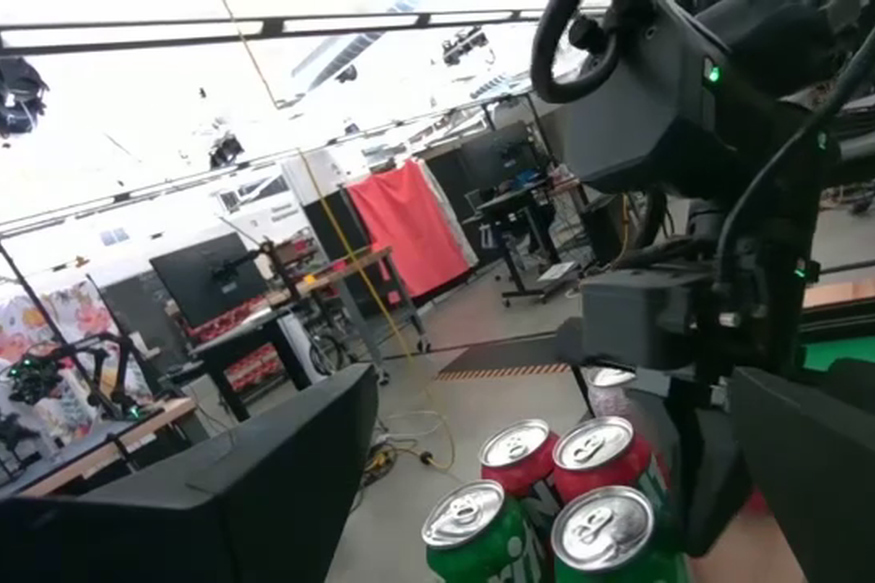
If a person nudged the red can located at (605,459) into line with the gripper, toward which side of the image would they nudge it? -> left
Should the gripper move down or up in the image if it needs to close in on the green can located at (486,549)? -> down
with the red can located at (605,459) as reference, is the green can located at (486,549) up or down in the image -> down
